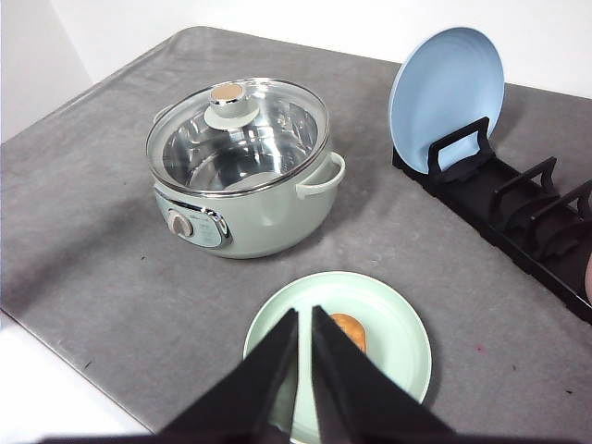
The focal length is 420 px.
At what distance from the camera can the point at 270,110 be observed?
0.603m

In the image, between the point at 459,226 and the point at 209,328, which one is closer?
the point at 209,328

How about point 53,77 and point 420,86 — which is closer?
point 420,86

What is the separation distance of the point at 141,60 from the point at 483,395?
0.990 metres

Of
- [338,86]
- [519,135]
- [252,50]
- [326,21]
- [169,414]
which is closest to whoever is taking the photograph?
[169,414]

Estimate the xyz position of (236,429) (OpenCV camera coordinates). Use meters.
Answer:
(-0.011, 0.033, 0.067)

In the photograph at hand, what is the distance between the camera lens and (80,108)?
89.0 centimetres

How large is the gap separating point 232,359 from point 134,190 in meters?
0.361

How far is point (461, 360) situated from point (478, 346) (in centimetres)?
2.7

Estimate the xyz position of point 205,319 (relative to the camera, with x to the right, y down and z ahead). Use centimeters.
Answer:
(-12.2, 12.2, 51.8)

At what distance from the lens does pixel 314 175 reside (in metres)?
0.502

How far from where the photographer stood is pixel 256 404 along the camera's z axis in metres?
0.074

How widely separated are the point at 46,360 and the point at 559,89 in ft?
2.941

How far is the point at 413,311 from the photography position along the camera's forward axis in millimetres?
469

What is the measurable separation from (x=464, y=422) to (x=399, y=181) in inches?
13.64

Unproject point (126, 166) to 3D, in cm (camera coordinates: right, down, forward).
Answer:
(-31.3, -9.5, 73.9)

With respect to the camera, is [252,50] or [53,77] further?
[53,77]

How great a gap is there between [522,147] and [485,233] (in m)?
0.201

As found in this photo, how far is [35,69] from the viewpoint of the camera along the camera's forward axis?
1390 mm

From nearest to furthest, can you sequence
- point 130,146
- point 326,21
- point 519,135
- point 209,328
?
point 209,328 → point 519,135 → point 130,146 → point 326,21

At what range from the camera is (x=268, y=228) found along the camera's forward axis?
0.505 metres

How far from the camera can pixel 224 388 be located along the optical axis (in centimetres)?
7.9

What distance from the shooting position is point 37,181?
2.421ft
